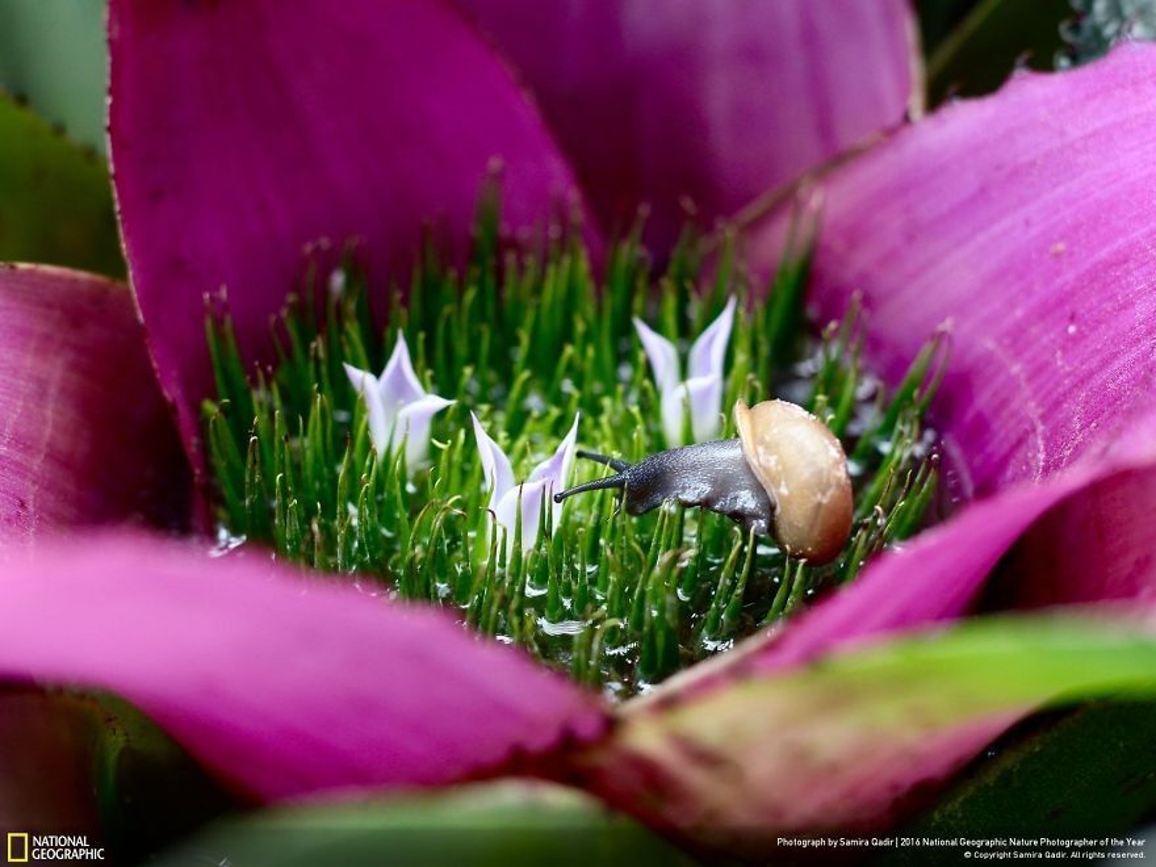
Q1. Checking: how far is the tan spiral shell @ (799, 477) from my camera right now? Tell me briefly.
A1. 5.5 in.

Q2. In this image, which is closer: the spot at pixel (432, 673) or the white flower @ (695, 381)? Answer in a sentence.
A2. The closer one is the spot at pixel (432, 673).

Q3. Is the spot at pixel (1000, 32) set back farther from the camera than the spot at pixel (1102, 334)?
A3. Yes.

